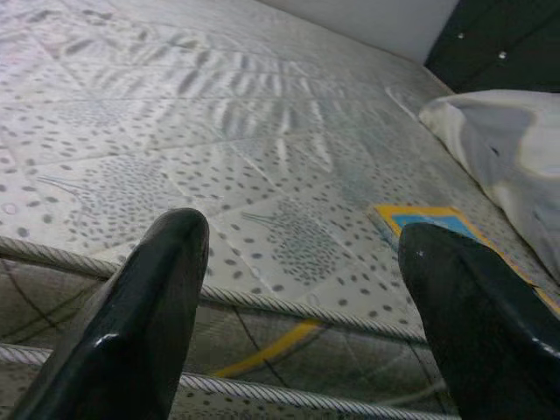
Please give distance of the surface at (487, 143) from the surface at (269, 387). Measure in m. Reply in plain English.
Roughly 0.566 meters.

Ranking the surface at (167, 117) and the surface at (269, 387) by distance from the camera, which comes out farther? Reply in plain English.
The surface at (167, 117).

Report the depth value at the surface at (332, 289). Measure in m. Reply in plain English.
Roughly 0.292 meters.

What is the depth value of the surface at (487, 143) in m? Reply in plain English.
It's 0.617 meters away.

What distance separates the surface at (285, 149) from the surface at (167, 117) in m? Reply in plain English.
About 0.150 meters, straight-line.

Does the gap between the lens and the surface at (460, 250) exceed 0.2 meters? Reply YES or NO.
NO.

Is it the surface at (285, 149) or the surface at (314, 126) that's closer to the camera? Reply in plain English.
The surface at (285, 149) is closest.

